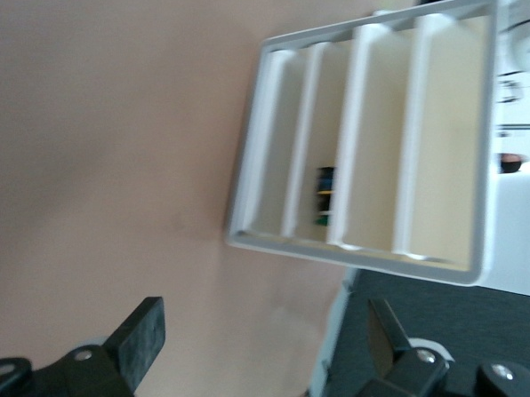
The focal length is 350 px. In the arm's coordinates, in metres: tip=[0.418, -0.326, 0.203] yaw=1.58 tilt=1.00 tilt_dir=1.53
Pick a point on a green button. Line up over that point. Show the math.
Green button: pixel (325, 194)
Going straight down, the gripper lands at: (56, 249)
Error right in the picture ≈ 0.283 m
Error up in the picture ≈ 0.013 m
Picture right, in the arm's axes = (cos(yaw), sin(yaw)) = (cos(1.58), sin(1.58)) = (-0.009, 1.000)
Picture up, in the arm's axes = (-sin(yaw), cos(yaw)) = (-1.000, -0.009)
Move = error right × picture right + error up × picture up = 0.283 × (-0.009, 1.000) + 0.013 × (-1.000, -0.009) = (-0.016, 0.283) m
Target = tip + move = (0.418, -0.326) + (-0.016, 0.283) = (0.402, -0.043) m
Length of the move = √((-0.016)² + 0.283²) = 0.283 m
Lined up before moving (within 0.02 m)? 0.283 ≥ 0.02, so no
